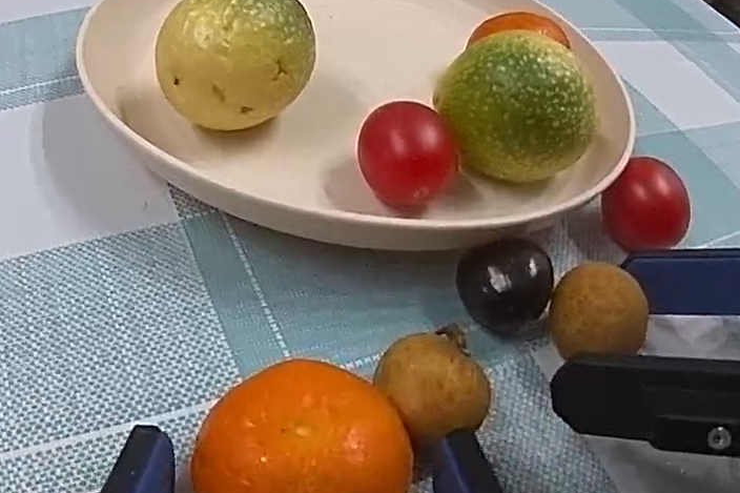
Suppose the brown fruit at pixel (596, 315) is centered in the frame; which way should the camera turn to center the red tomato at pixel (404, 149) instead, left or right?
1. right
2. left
2
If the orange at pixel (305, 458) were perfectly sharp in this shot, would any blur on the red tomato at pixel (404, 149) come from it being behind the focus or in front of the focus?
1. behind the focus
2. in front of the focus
1
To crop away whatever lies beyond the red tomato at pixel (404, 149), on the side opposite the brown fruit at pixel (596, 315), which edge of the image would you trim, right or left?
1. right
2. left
2
